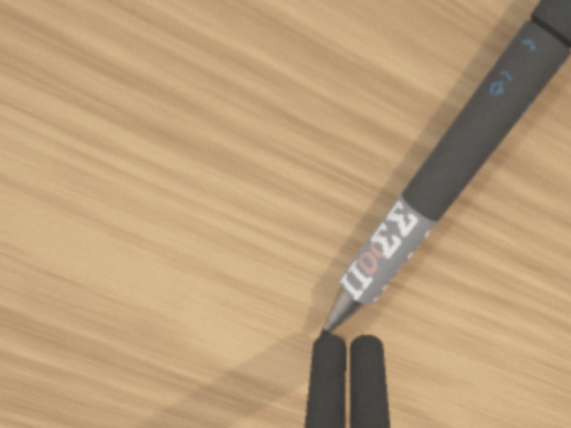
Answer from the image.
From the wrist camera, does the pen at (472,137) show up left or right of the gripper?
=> right
